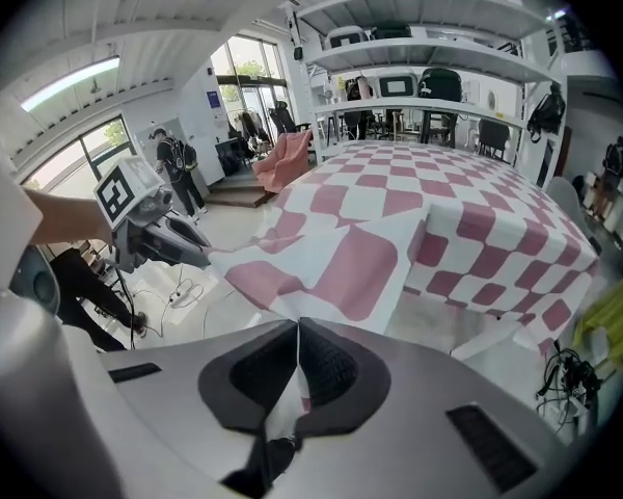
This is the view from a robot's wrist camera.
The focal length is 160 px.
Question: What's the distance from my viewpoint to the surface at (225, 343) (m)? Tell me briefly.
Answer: About 0.06 metres from the camera.

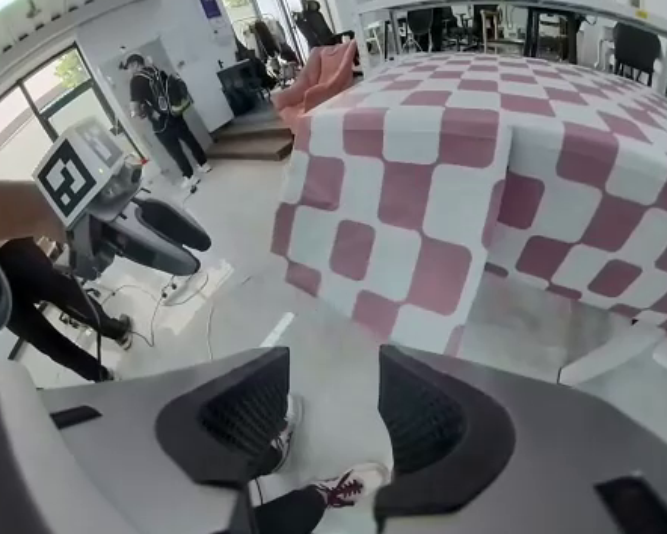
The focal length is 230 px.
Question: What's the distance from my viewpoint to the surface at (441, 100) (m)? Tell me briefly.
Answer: About 0.25 metres from the camera.

